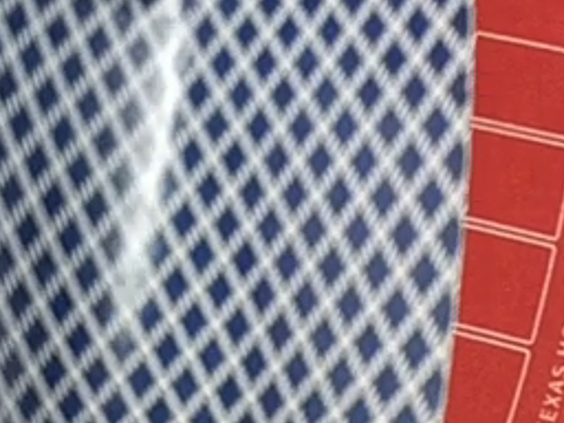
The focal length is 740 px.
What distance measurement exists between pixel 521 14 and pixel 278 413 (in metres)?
0.254

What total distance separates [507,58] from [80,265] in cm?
24.4

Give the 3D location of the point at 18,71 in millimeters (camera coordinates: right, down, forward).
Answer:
(-22, -12, 58)

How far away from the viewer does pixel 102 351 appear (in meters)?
0.056

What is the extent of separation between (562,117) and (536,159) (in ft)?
0.063

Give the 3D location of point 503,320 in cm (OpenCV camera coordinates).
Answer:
(7.8, 3.8, 25.1)

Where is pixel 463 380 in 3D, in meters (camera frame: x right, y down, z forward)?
(0.064, 0.058, 0.249)

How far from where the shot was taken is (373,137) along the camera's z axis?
0.058 metres

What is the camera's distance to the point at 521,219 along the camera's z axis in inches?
10.12

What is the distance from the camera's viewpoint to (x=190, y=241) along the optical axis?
0.057m

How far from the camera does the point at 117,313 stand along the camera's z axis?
0.057 meters

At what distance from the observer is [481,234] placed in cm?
25.9

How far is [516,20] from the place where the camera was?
10.74 inches

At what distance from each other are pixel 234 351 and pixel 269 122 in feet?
0.059

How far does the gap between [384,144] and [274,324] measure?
0.016 meters

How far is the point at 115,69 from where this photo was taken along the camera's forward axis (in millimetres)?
58

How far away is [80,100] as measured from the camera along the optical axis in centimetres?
5.8

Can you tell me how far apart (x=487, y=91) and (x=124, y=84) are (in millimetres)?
232
